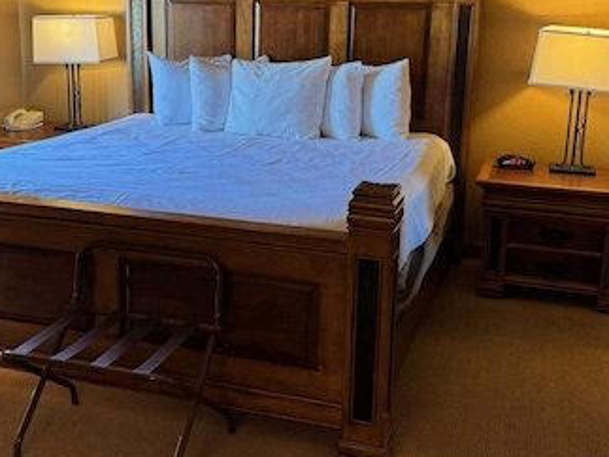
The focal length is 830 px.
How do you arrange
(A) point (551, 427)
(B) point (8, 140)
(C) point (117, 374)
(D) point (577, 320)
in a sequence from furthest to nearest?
(B) point (8, 140)
(D) point (577, 320)
(A) point (551, 427)
(C) point (117, 374)

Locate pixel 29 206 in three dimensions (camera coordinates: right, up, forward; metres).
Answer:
(-0.93, 0.07, 2.74)

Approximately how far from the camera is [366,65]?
13.8 ft

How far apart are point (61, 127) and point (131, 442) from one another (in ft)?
8.53

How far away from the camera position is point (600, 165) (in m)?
4.26

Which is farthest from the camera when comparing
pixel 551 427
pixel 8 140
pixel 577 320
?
pixel 8 140

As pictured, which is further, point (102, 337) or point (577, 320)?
point (577, 320)

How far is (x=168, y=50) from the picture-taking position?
15.0 feet

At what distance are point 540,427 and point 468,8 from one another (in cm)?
210

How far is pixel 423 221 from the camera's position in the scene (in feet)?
10.3

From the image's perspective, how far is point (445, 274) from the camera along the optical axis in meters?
4.24

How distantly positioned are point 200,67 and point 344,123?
815 millimetres

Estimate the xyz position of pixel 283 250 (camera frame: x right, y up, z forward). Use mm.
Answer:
(-65, -64, 2528)

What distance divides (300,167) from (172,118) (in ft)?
3.97

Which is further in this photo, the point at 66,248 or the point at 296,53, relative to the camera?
the point at 296,53

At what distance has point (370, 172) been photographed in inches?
129

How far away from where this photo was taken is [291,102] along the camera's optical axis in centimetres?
395

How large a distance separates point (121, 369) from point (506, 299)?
83.2 inches

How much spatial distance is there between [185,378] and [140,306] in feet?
0.92

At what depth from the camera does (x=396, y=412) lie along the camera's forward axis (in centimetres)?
291

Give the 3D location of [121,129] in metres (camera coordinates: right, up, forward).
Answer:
(-0.92, 0.50, 4.07)

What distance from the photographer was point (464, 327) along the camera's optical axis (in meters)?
3.64

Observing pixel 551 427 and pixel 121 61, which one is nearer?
pixel 551 427
